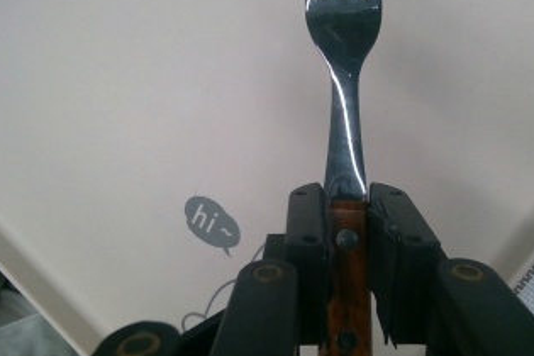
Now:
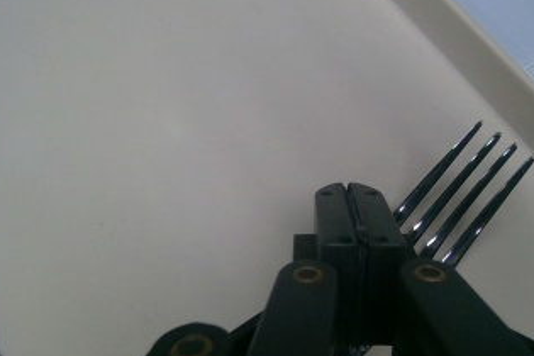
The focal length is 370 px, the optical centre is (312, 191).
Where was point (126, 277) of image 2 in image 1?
[282, 149]
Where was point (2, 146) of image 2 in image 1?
[172, 100]
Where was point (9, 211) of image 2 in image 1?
[195, 136]
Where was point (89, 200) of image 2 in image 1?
[239, 112]
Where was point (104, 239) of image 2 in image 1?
[259, 132]
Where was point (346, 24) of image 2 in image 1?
out of view
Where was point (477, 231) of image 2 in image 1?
moved
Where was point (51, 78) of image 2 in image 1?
[181, 45]
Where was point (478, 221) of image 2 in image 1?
moved
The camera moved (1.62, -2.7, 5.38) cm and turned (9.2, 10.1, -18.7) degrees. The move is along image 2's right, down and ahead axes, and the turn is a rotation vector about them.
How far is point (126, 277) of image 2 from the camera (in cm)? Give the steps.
Match in image 1: (282, 149)
Lens distortion: small
Without the rotation = (282, 149) rotated by (-9.2, -10.1, 18.7) degrees = (222, 189)
Disparity in x = 222 − 126 = 96 px
Pixels from centre = 222 − 312 = -90 px
Depth = (focal length × move right − pixels from centre × move ahead) / disparity = (370 × 1.62 − (-90) × 5.38) / 96 = (599.4 − (-484.2)) / 96 = 1083.6 / 96 = 11.3 cm
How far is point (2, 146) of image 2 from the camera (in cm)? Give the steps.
Match in image 1: (172, 100)
Lens distortion: small
Without the rotation = (172, 100) rotated by (-9.2, -10.1, 18.7) degrees = (129, 104)
Disparity in x = 129 − 2 = 127 px
Pixels from centre = 129 − 312 = -183 px
Depth = (focal length × move right − pixels from centre × move ahead) / disparity = (370 × 1.62 − (-183) × 5.38) / 127 = (599.4 − (-984.54)) / 127 = 1583.94 / 127 = 12.5 cm
